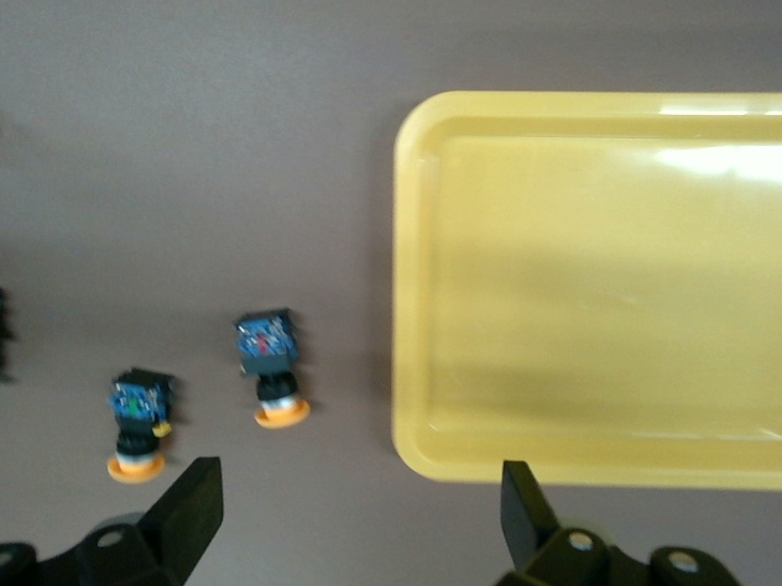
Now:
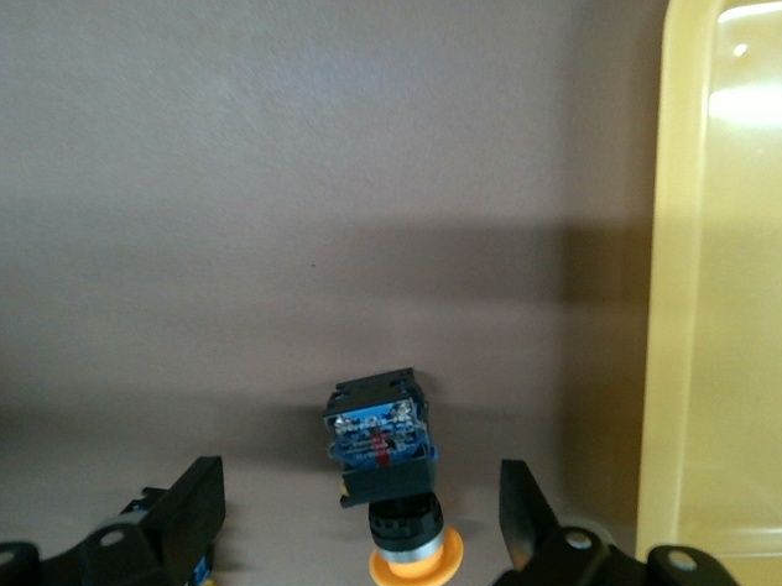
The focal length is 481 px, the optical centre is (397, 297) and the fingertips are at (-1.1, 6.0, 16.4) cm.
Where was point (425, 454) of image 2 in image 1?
[286, 351]
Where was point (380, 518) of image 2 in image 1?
[261, 384]
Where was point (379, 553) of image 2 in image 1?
[260, 405]
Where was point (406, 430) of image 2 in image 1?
[276, 337]
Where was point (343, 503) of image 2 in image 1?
[241, 375]
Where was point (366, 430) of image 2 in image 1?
[255, 335]
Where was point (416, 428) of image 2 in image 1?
[281, 336]
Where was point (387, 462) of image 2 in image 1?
[265, 353]
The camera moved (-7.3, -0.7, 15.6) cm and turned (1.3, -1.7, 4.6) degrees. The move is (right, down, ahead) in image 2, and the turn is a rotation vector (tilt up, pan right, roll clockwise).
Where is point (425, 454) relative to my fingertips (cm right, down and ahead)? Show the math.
In image 1: (286, 351)
Lens distortion: small
Corrected for the turn = (286, 351) rotated by (-1.3, 1.7, -4.6) degrees = (306, 370)
Parallax in x = 306 - 425 = -119 px
Pixels from centre = 306 - 397 = -91 px
Depth = (focal length · move right - pixels from centre · move ahead) / parallax = (481 · (-7.3) - (-91) · 15.6) / (-119) = (-3511.3 - (-1419.6)) / (-119) = -2091.7 / (-119) = 17.6 cm
Right of the camera = (x - centre x) · depth / focal length = (425 - 397) · 17.6 / 481 = 1.0 cm
Down from the camera = (y - centre y) · depth / focal length = (454 - 297) · 17.6 / 481 = 5.7 cm
From the fingertips = (right, down, depth) - fingertips = (1.0, 5.7, 17.6) - (-1.1, 6.0, 16.4) = (2.1, -0.3, 1.2) cm
Would the fingertips close on that exact spot? maybe
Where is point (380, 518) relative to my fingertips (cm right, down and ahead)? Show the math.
In image 1: (261, 384)
Lens distortion: small
Corrected for the turn = (261, 384) rotated by (-1.3, 1.7, -4.6) degrees = (283, 405)
Parallax in y = 405 - 518 = -113 px
Pixels from centre = 405 - 297 = 108 px
Depth = (focal length · move down - pixels from centre · move ahead) / parallax = (481 · (-0.7) - 108 · 15.6) / (-113) = (-336.7 - 1684.8) / (-113) = -2021.5 / (-113) = 17.9 cm
Right of the camera = (x - centre x) · depth / focal length = (380 - 397) · 17.9 / 481 = -0.6 cm
Down from the camera = (y - centre y) · depth / focal length = (518 - 297) · 17.9 / 481 = 8.2 cm
From the fingertips = (right, down, depth) - fingertips = (-0.6, 8.2, 17.9) - (-1.1, 6.0, 16.4) = (0.5, 2.2, 1.5) cm
Would the fingertips close on that exact spot? no
